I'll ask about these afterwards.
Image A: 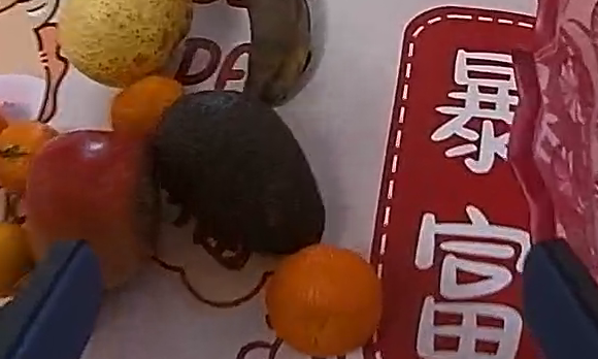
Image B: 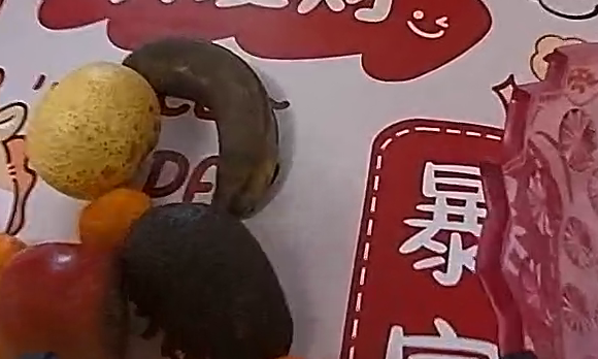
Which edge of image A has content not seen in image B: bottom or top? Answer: bottom
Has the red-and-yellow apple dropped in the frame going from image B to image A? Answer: no
